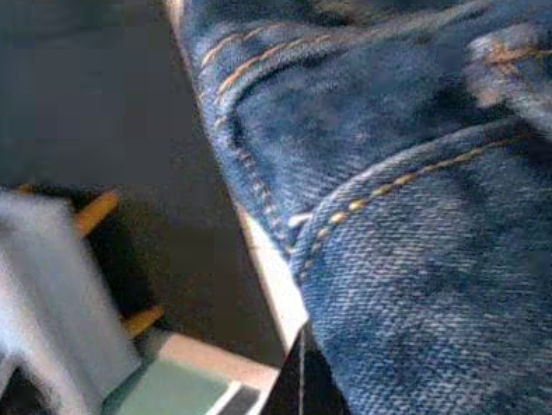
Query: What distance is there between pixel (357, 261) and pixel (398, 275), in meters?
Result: 0.006 meters
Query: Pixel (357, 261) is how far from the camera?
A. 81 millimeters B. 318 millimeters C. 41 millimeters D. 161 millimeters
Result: A.
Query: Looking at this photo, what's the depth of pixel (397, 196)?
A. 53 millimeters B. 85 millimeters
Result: B.
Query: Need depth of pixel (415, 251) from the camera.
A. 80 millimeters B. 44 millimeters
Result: A.
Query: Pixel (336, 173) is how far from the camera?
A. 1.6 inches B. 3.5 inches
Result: B.
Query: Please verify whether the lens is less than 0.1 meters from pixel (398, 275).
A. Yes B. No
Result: A.
